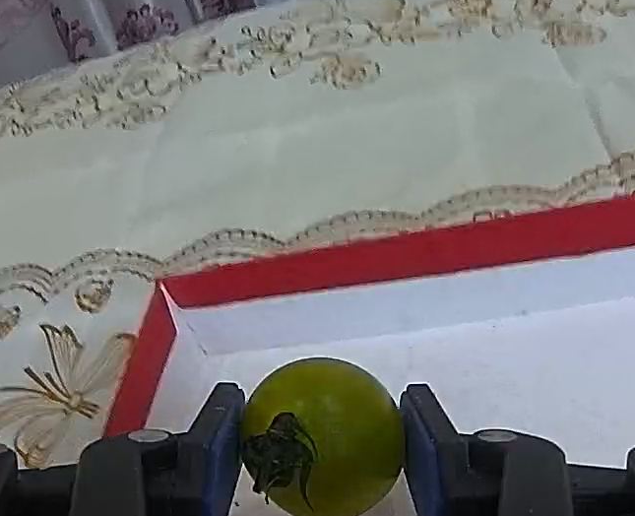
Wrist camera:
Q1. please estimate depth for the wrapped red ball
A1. No wrapped red ball in view, so I can't say.

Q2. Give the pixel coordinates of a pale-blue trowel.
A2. I can't spot any pale-blue trowel.

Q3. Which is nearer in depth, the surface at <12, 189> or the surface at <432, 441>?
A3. Looks like the surface at <432, 441>.

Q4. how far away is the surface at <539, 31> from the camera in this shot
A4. Approximately 35.9 cm.

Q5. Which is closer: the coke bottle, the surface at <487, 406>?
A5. No coke bottle in view, so I can't say.

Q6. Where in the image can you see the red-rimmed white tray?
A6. <624, 221>

